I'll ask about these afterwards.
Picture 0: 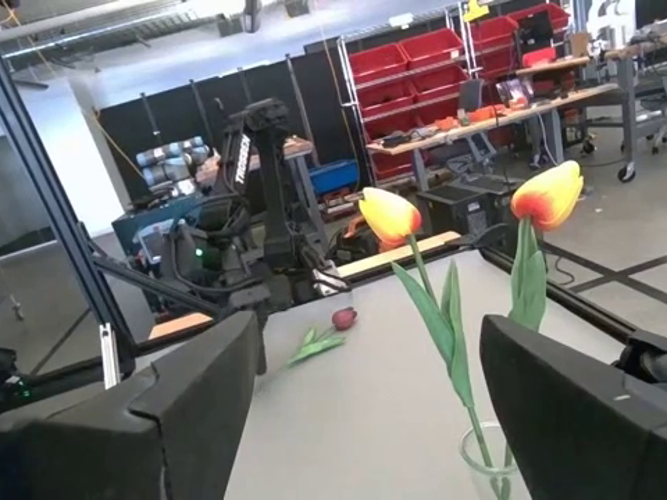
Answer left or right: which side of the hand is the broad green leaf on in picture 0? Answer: right
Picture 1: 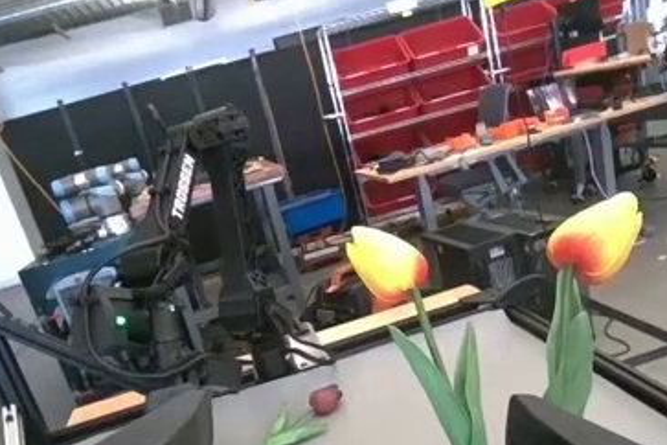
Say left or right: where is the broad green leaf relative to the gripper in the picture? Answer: right
